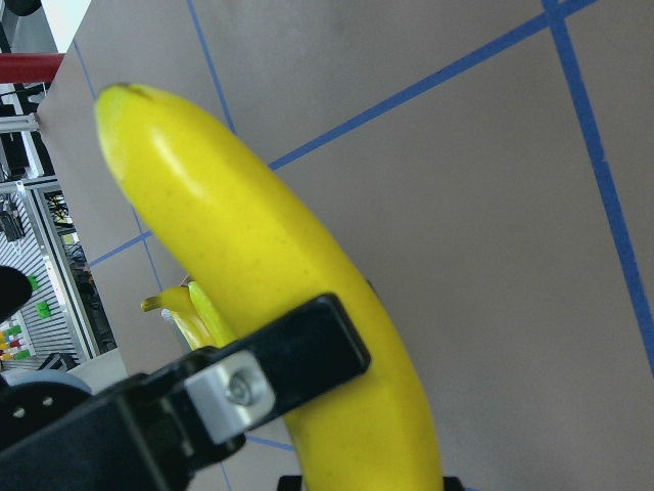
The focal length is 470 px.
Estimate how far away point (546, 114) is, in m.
0.341
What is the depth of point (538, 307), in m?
0.384
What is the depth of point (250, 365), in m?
0.103
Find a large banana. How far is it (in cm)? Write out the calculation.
Position in the image: (262, 256)
Endpoints: (225, 319), (339, 248)
Span in the image = √((339 - 225)² + (319 - 248)²) = 134 px
Real span ≈ 3.5 cm
Distance = focal length × real span / span in the image = 470 × 3.5 / 134 = 12.3 cm
